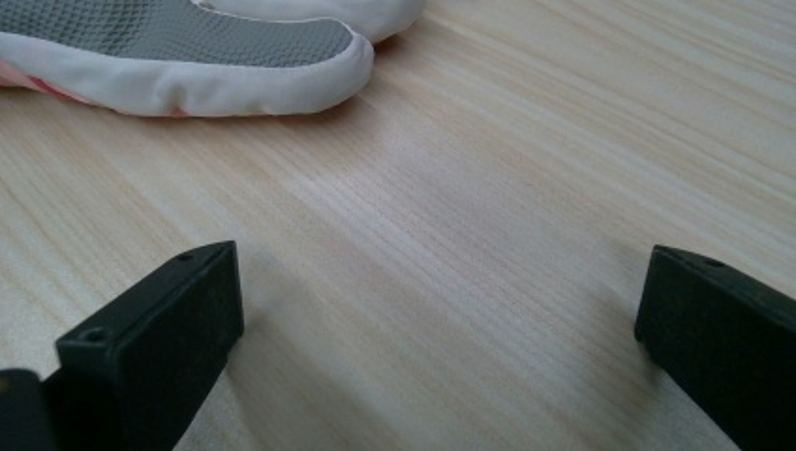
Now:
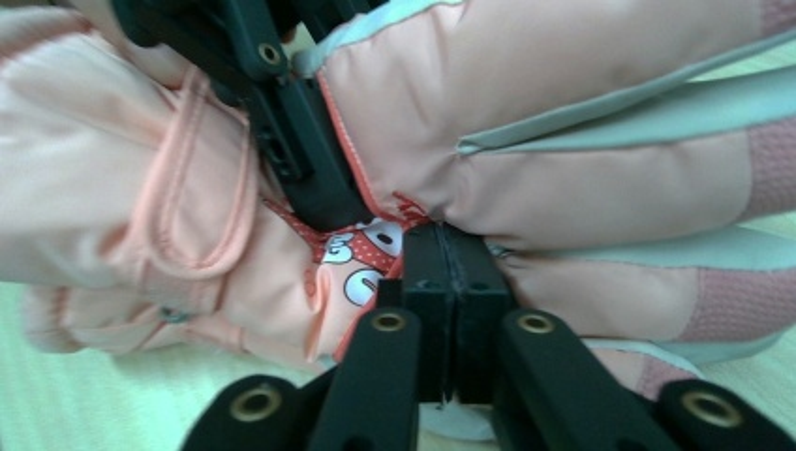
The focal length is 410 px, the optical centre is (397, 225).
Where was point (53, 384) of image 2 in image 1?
out of view
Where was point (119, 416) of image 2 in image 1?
out of view
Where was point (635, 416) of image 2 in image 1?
on the gripper
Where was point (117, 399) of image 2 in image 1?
out of view
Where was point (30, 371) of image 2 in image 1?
out of view
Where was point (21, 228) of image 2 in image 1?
out of view
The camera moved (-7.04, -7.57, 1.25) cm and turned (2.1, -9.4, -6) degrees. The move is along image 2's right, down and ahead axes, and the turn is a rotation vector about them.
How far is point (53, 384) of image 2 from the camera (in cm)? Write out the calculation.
Match in image 1: out of view, so can't triangulate
Depth by eye: about 13.6 cm
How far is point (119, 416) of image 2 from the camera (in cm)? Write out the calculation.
Match in image 1: out of view, so can't triangulate
Depth by eye: about 12.9 cm
